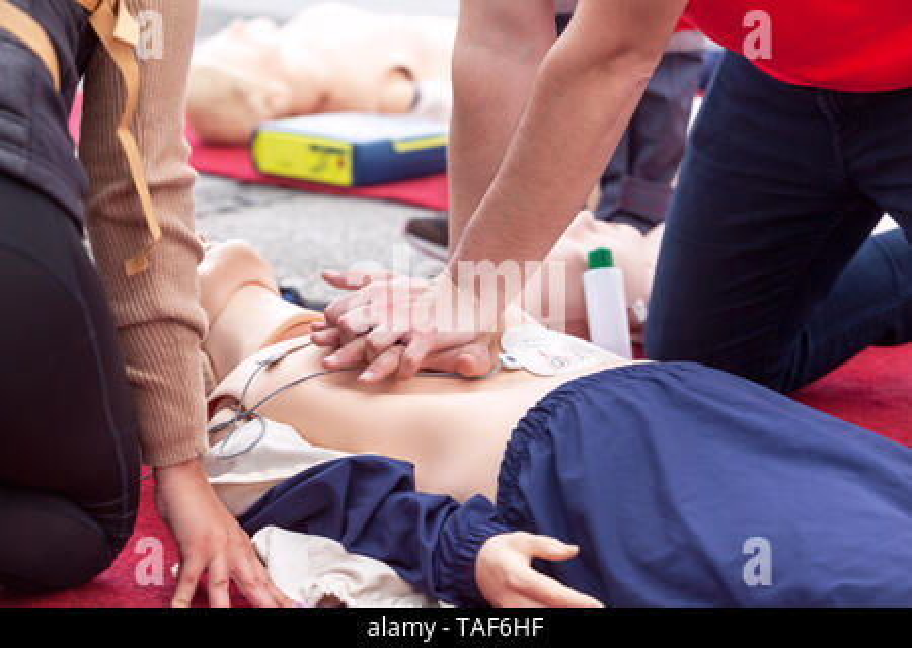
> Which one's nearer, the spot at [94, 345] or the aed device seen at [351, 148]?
spot at [94, 345]
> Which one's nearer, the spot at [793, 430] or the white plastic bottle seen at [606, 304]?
spot at [793, 430]
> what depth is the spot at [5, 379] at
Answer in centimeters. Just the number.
119.3
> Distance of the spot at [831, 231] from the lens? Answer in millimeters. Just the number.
1737
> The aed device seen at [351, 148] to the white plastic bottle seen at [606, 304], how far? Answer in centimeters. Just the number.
114.5
